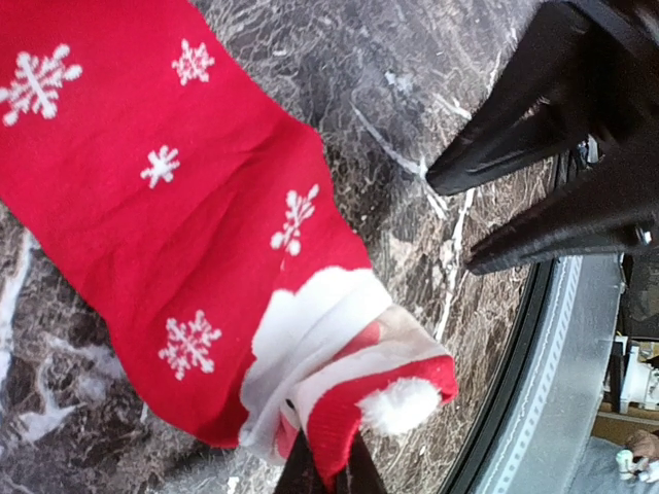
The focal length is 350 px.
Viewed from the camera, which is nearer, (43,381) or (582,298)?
(43,381)

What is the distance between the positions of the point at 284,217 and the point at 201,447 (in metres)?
0.077

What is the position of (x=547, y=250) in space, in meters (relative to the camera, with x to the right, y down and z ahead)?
(0.067, 0.001, 0.090)

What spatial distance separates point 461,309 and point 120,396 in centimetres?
16.0

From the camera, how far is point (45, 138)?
0.067 metres

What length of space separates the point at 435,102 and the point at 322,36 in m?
0.072

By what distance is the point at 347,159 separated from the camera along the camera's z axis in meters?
0.132

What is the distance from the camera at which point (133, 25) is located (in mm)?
77

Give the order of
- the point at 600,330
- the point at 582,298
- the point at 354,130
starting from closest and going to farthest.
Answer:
the point at 354,130
the point at 582,298
the point at 600,330

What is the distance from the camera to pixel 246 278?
8.4 cm

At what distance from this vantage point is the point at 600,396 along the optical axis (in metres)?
0.480

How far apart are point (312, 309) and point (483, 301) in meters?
0.129

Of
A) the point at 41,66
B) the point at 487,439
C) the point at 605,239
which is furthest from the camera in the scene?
the point at 487,439

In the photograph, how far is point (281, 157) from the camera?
0.308 feet

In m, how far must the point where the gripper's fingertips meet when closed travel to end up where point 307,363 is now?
0.021

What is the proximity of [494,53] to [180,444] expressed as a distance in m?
0.300

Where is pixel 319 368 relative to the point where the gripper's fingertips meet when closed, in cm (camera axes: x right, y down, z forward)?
(-0.2, -1.7, 0.9)

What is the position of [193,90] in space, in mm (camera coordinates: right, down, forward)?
(-37, -45, 90)

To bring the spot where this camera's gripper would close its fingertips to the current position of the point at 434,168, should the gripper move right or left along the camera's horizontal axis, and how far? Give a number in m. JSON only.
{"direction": "right", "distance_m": 0.036}

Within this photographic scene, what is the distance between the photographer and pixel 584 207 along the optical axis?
0.070m

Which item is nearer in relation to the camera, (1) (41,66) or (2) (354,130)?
(1) (41,66)

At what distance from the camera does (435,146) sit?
16.4cm

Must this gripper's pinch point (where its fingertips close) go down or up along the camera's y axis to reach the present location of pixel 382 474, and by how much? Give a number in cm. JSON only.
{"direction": "down", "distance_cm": 5.6}

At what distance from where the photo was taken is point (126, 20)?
0.076 meters

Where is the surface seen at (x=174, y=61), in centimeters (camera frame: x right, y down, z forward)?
(-4.2, -5.4, 8.6)

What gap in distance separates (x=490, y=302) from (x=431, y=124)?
0.361 feet

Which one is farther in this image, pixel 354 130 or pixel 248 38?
pixel 354 130
